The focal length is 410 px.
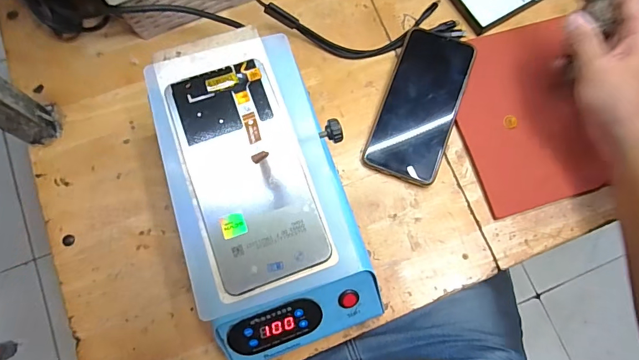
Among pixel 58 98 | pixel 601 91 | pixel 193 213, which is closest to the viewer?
pixel 193 213

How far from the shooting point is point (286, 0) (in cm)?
47.2

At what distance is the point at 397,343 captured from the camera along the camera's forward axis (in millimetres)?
553

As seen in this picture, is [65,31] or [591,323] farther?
[591,323]

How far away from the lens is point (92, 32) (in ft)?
1.538

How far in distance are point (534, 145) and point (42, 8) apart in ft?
1.695

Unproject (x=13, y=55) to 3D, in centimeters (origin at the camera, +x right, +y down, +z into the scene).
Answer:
(-32.2, -13.2, 45.8)

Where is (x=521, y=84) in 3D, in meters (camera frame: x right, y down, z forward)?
(0.218, -0.102, 0.425)

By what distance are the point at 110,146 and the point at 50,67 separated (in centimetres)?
11.3

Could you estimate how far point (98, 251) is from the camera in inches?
15.98

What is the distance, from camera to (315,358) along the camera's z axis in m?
0.567

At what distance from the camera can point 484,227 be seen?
15.92 inches

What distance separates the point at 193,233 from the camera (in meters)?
0.275

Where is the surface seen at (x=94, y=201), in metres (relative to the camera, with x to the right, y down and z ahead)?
(-0.221, 0.022, 0.420)

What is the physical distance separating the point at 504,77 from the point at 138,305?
1.431 ft

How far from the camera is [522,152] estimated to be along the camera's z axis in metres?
0.418

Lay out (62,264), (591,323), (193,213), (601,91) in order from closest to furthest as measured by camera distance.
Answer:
1. (193,213)
2. (601,91)
3. (62,264)
4. (591,323)

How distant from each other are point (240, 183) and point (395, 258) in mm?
186

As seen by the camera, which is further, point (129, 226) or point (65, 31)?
point (65, 31)

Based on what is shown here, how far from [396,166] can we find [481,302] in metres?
0.286

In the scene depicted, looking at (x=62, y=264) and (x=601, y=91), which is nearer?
(x=601, y=91)

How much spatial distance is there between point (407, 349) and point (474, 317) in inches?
4.14

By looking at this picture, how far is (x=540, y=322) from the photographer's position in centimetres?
102.2
